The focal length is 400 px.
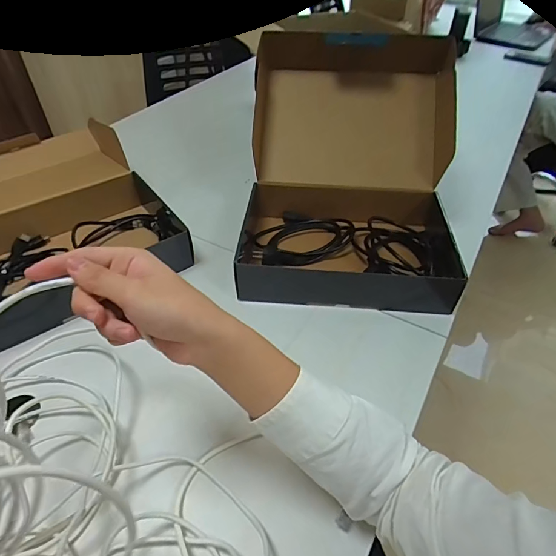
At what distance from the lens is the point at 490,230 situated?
1.939 meters

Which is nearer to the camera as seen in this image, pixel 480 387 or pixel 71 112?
pixel 480 387

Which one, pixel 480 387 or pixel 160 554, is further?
pixel 480 387

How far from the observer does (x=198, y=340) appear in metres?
0.305

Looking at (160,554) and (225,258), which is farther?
(225,258)

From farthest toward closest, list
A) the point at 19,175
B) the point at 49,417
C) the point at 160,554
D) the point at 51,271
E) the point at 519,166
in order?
the point at 519,166, the point at 19,175, the point at 49,417, the point at 160,554, the point at 51,271

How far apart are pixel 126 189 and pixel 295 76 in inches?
15.33

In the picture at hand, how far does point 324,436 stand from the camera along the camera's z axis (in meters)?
0.346

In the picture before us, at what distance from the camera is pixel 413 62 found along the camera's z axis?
2.373ft

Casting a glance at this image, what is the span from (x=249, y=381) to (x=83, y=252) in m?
0.166

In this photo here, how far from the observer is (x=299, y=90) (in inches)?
29.96

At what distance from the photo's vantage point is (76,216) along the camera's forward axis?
0.768m

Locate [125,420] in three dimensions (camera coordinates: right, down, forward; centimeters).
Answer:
(-19.2, 17.8, 50.5)

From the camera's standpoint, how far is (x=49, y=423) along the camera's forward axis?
1.664ft

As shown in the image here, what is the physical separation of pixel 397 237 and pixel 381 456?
47.3 cm

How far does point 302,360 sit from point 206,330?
0.293 m

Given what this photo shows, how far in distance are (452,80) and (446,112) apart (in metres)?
0.056

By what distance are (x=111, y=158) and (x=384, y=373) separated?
2.500ft

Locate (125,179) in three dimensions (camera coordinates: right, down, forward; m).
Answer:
(-0.296, -0.191, 0.784)

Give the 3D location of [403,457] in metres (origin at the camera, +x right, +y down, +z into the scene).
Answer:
(0.112, 0.161, 0.360)

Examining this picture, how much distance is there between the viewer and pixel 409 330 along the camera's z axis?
0.591m

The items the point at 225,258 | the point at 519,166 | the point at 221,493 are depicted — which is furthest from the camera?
the point at 519,166

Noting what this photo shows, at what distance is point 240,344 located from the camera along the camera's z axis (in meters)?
0.319
